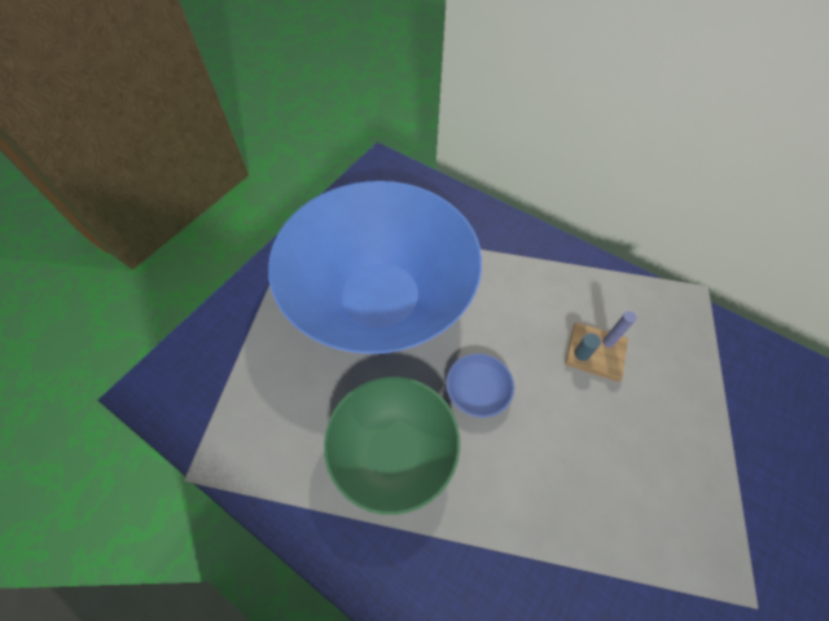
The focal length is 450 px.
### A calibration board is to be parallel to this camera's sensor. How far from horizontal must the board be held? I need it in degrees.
30°

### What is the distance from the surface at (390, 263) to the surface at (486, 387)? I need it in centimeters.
22.0 cm

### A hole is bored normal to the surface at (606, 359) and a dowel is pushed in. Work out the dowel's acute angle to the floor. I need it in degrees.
90°

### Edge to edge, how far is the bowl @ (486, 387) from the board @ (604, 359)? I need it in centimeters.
7.5 cm

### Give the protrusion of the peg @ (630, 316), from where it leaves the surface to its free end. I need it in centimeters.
6.6 cm

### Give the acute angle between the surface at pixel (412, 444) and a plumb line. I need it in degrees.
89°

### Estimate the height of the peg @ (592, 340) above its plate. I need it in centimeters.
3.6 cm

